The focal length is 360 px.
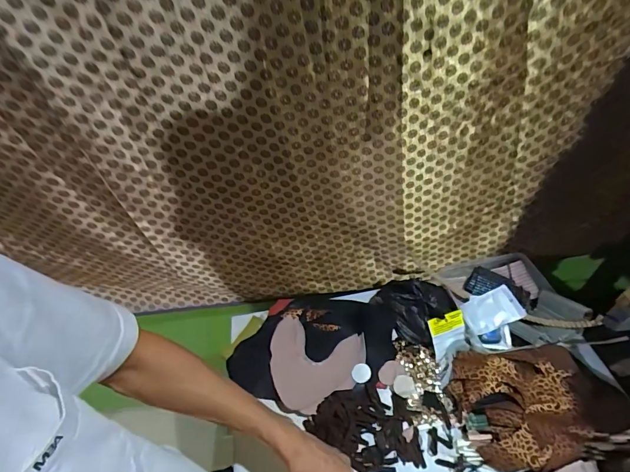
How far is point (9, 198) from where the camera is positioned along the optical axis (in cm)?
58.6

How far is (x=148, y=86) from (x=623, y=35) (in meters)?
0.637

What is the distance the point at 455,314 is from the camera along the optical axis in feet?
2.214

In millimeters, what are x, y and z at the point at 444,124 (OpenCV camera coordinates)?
(197, -170, 544)

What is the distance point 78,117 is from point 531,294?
0.849 m

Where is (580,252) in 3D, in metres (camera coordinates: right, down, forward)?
(0.668, 0.041, 0.900)

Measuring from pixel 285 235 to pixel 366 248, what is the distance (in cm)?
18.2

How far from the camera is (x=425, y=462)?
1.916 feet

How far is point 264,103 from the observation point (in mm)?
505

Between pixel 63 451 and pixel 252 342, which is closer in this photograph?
pixel 63 451

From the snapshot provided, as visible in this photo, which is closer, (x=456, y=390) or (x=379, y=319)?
(x=456, y=390)

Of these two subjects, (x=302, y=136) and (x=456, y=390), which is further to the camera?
(x=456, y=390)

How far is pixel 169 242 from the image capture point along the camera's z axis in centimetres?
68.6

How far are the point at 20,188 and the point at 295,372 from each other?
0.551 meters

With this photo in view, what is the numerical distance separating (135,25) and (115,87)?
0.295 feet

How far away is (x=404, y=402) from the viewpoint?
63.2 centimetres

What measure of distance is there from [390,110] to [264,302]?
1.913 feet

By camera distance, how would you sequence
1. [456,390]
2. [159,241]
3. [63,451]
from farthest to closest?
[159,241], [456,390], [63,451]

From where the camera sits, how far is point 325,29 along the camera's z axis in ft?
1.449

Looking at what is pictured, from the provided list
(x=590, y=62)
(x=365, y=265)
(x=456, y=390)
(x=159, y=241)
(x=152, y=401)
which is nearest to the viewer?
(x=152, y=401)

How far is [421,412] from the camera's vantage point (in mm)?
620

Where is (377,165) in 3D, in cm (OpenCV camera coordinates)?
(10.5, -11.8, 59.7)

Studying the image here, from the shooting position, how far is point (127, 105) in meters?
0.495
